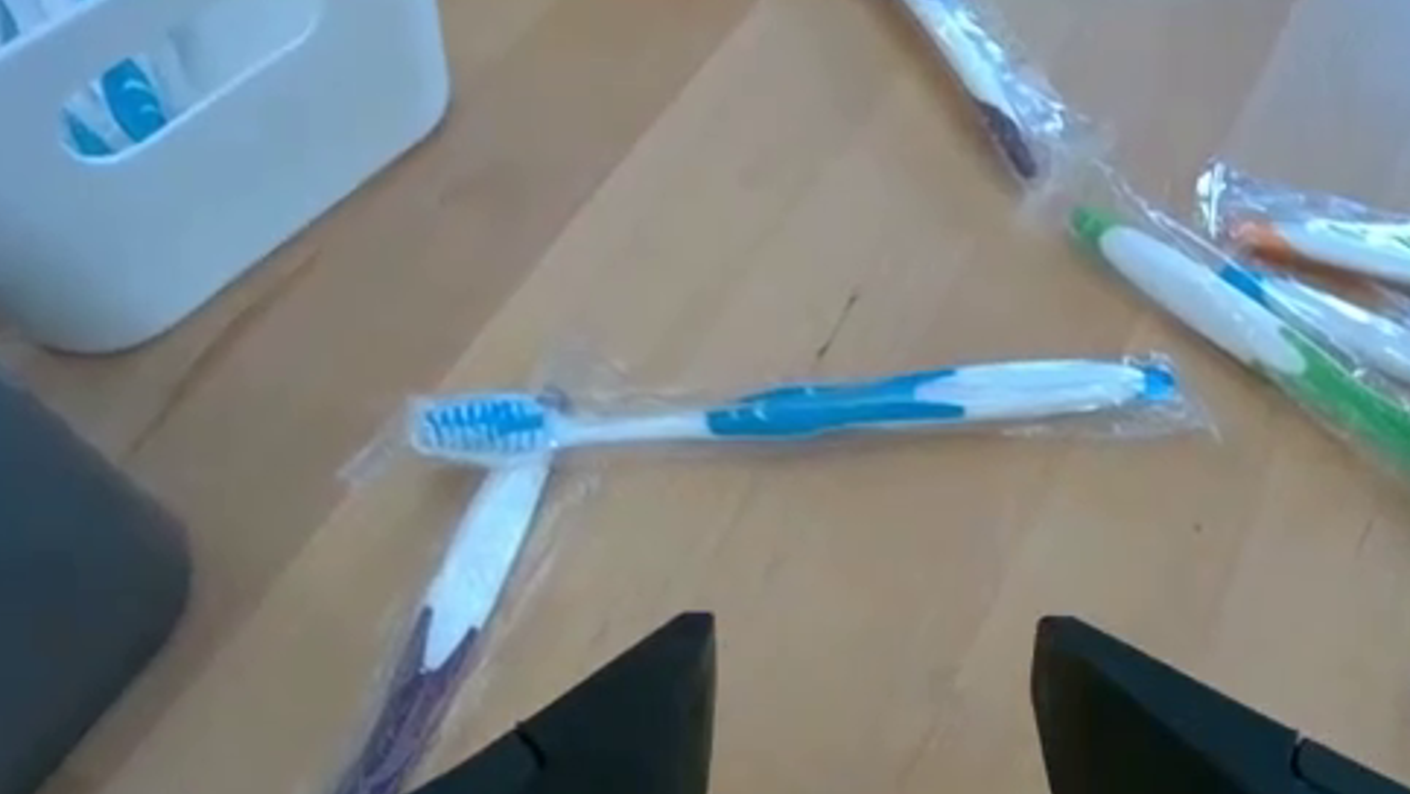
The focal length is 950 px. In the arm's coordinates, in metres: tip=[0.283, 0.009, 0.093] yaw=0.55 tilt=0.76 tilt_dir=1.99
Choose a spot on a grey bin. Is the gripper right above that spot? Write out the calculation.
Grey bin: pixel (13, 556)
Going straight down, the gripper lands at: (775, 766)
Offset right in the picture ≈ -0.130 m
Offset up in the picture ≈ 0.025 m
Picture right, in the arm's axes = (cos(yaw), sin(yaw)) = (cos(0.55), sin(0.55)) = (0.853, 0.523)
Picture up, in the arm's axes = (-sin(yaw), cos(yaw)) = (-0.523, 0.853)
Move = offset right × picture right + offset up × picture up = -0.130 × (0.853, 0.523) + 0.025 × (-0.523, 0.853) = (-0.124, -0.047) m
New position = tip + move = (0.283, 0.009) + (-0.124, -0.047) = (0.159, -0.038) m
Length of the move = √((-0.124)² + (-0.047)²) = 0.133 m
Lined up (within 0.02 m)? 0.133 ≥ 0.02, so no
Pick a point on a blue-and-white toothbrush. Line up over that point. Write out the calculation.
Blue-and-white toothbrush: pixel (480, 427)
Going straight down, the gripper lands at: (775, 766)
Offset right in the picture ≈ -0.066 m
Offset up in the picture ≈ 0.065 m
Picture right, in the arm's axes = (cos(yaw), sin(yaw)) = (cos(0.55), sin(0.55)) = (0.853, 0.523)
Picture up, in the arm's axes = (-sin(yaw), cos(yaw)) = (-0.523, 0.853)
Move = offset right × picture right + offset up × picture up = -0.066 × (0.853, 0.523) + 0.065 × (-0.523, 0.853) = (-0.090, 0.021) m
New position = tip + move = (0.283, 0.009) + (-0.090, 0.021) = (0.193, 0.030) m
Length of the move = √((-0.090)² + 0.021²) = 0.092 m
Lined up before moving (within 0.02 m)? 0.092 ≥ 0.02, so no
